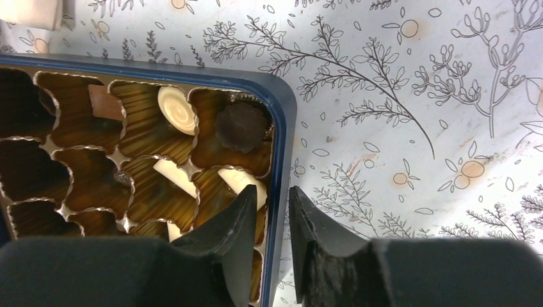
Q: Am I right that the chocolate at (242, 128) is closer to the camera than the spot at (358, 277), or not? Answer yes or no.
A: no
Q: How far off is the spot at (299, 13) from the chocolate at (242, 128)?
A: roughly 7.3 cm
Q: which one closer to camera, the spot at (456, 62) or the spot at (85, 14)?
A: the spot at (456, 62)
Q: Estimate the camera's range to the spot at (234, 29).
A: roughly 16.5 cm
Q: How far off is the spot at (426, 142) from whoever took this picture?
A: roughly 16.8 cm
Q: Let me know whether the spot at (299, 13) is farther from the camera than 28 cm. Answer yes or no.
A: no
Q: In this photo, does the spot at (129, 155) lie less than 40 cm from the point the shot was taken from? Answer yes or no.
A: yes
